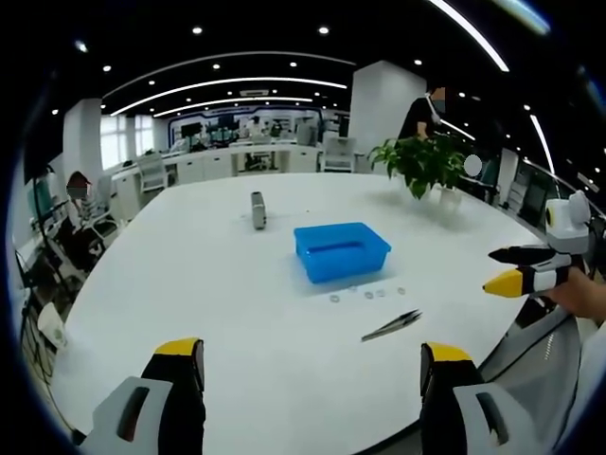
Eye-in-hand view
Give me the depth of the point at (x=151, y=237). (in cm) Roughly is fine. about 44 cm
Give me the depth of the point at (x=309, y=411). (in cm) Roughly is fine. about 17 cm
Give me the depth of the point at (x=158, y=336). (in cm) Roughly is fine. about 21 cm
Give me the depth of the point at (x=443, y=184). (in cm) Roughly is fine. about 62 cm
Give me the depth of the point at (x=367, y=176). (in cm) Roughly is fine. about 118 cm
